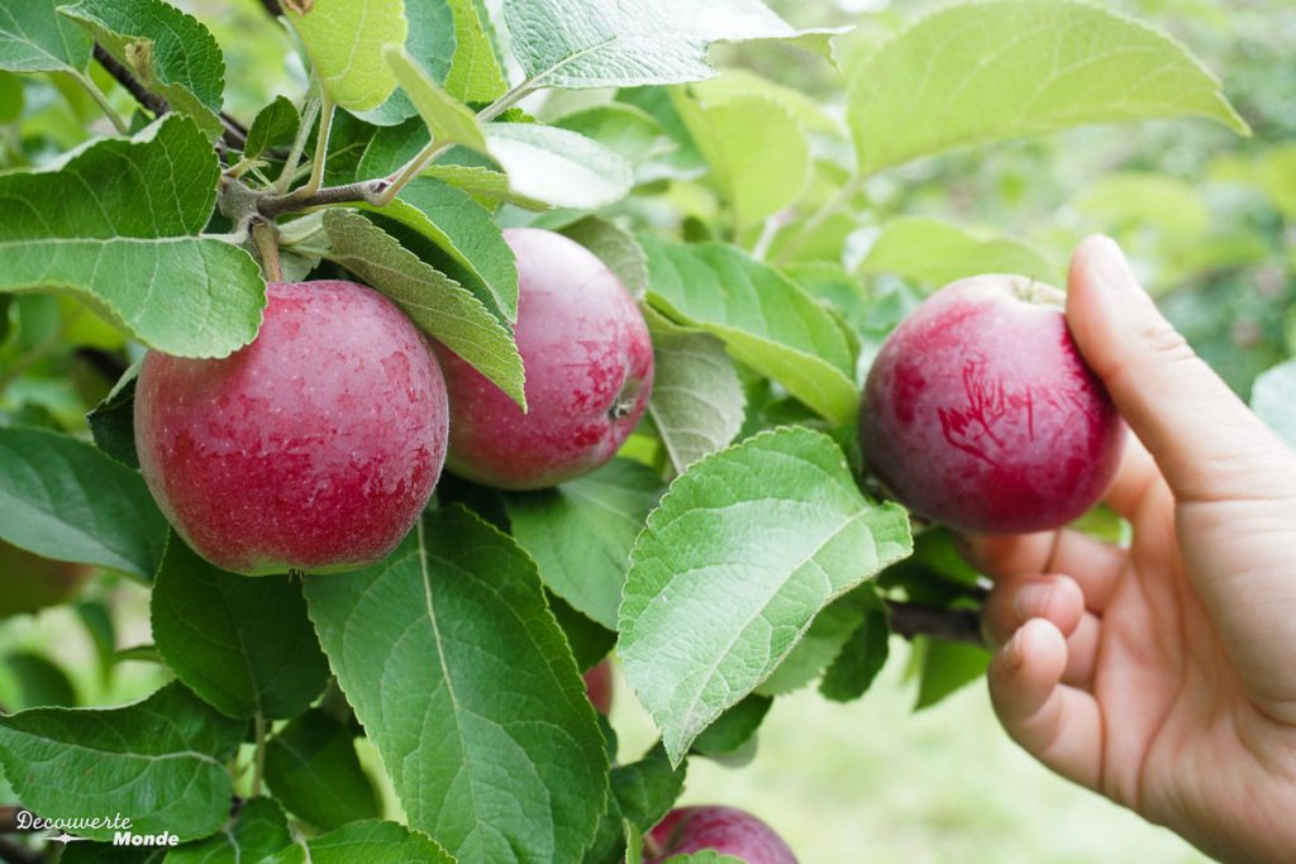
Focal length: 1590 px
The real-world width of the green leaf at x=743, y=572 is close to 0.048 m.
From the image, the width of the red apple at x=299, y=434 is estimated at 0.068 m.
